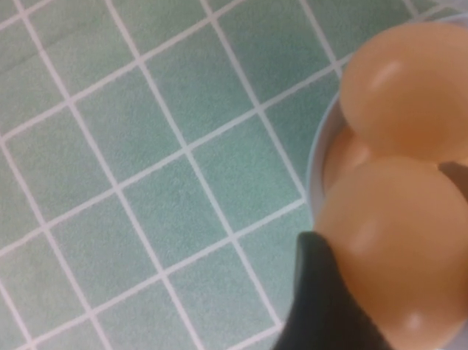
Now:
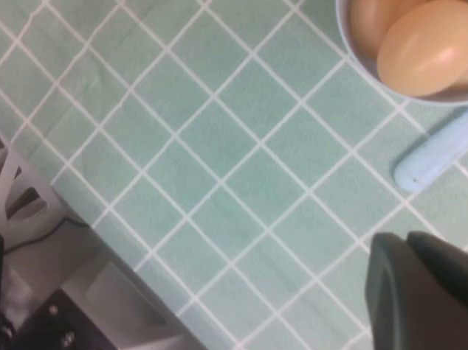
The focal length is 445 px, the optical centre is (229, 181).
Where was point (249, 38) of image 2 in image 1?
[185, 129]
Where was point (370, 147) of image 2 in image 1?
hidden
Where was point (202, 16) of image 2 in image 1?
[130, 77]
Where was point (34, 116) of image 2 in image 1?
out of view
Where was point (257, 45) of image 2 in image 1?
[194, 142]
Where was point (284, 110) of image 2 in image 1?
[206, 240]
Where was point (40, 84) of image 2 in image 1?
out of view
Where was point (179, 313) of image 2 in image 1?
out of view
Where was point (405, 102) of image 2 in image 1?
hidden
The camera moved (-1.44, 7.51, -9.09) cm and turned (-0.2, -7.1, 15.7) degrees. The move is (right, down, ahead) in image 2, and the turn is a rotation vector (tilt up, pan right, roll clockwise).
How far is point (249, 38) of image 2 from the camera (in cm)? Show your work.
Same point in image 1: (185, 129)
Lens distortion: small
Without the rotation = (185, 129) rotated by (0.2, 7.1, -15.7) degrees = (227, 134)
Shift in y = 134 - 38 = 96 px
Pixels from centre = 134 - 181 = -47 px
Depth = (focal length * move down - pixels from centre * move ahead) / shift = (445 * 7.51 - (-47) * (-9.09)) / 96 = (3341.95 - 427.23) / 96 = 2914.72 / 96 = 30.4 cm
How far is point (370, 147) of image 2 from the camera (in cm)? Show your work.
Same point in image 1: hidden, so can't triangulate
Estimated depth ~ 29.5 cm
